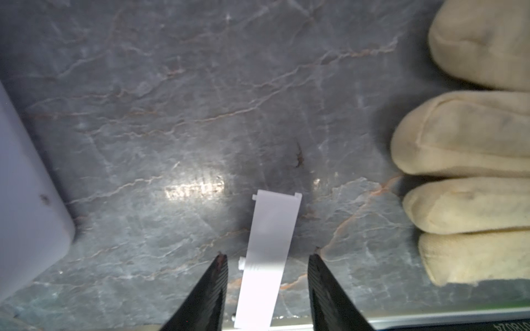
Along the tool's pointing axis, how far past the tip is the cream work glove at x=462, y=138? 13 millimetres.
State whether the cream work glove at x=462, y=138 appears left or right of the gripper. Going by the photo, right.
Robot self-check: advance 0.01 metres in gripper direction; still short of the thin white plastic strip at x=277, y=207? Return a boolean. true
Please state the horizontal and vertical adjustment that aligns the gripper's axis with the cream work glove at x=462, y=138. It's 84 millimetres to the right and 60 millimetres up.
